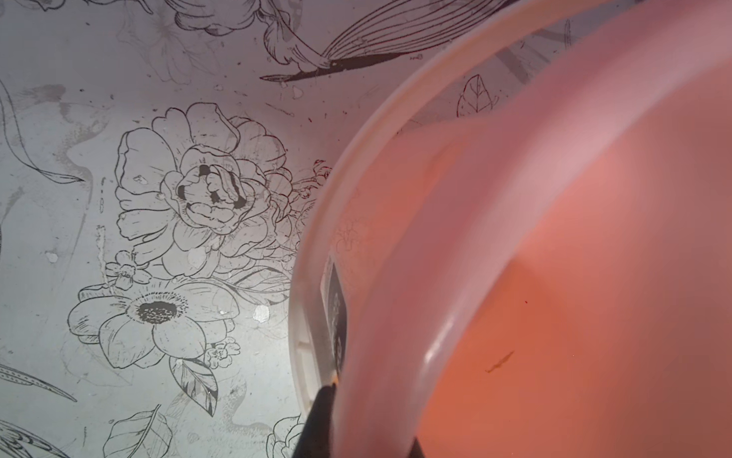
Question: Based on this photo, what's the distance between pixel (x=16, y=140) and pixel (x=73, y=114)? Use centimetres.
Answer: 3 centimetres.

Question: Is pixel (x=179, y=187) less than 30 centimetres out from the lens?
Answer: Yep.

Question: How far is pixel (x=156, y=271) to pixel (x=179, y=187)? Use centimetres.
Answer: 5 centimetres.

Question: the depth at pixel (x=146, y=177)? Use centimetres.
Answer: 20 centimetres.

Question: How far does pixel (x=179, y=36) sit from pixel (x=229, y=413)? Use centimetres.
Answer: 24 centimetres.

Question: Tell me which of pixel (x=229, y=413) and pixel (x=16, y=140) sits nearer to the lens.
Answer: Pixel (x=16, y=140).

Question: Is distance camera to pixel (x=73, y=114) smaller than 30 centimetres?
Answer: Yep.

Question: How far from the camera would you say pixel (x=179, y=36) is? Use centimetres.
Answer: 19 centimetres.

